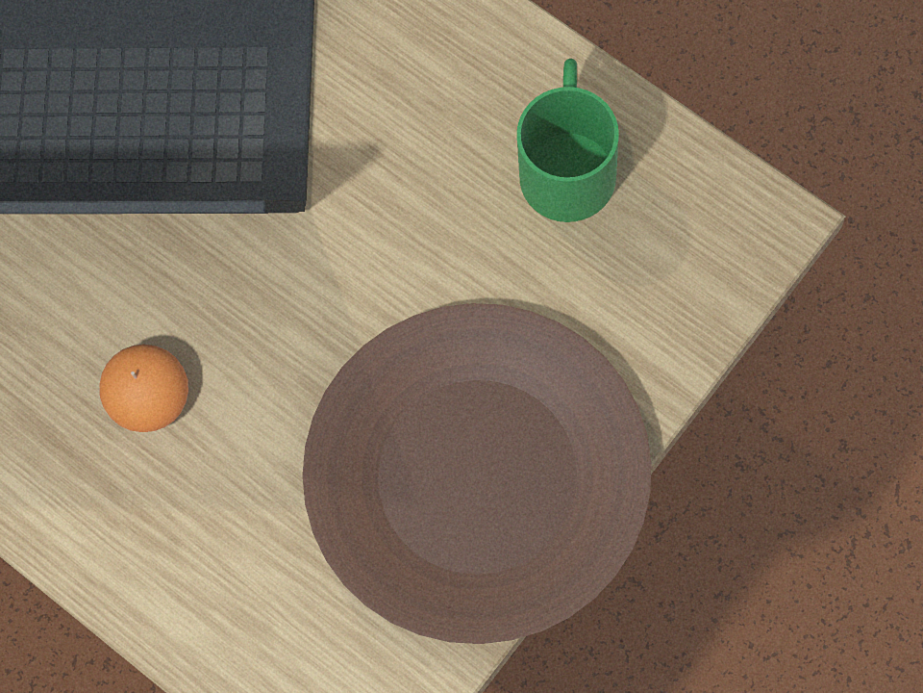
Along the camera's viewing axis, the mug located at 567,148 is 1.55 meters out.
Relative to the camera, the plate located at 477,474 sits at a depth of 1.48 meters.
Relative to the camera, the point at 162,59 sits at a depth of 1.58 meters.
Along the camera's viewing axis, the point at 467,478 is 1.48 meters out.
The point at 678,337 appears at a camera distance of 1.51 meters.
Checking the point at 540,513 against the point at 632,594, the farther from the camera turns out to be the point at 632,594.
